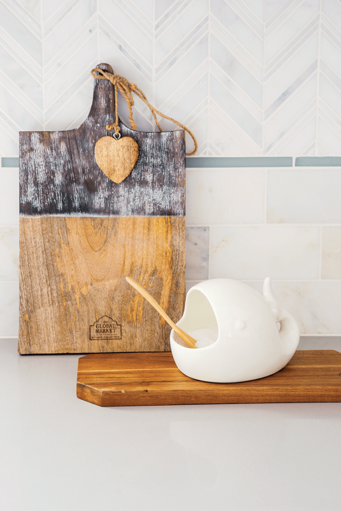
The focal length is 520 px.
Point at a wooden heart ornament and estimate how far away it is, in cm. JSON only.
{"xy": [116, 156], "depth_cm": 71.7}
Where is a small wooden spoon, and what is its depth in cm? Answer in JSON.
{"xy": [163, 313], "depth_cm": 63.4}
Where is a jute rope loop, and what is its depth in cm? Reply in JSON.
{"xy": [130, 101], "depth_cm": 72.7}
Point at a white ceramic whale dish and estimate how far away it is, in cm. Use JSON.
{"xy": [235, 332], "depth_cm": 58.6}
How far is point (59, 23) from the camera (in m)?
0.74
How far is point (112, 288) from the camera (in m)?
0.73
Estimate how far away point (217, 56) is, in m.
0.76
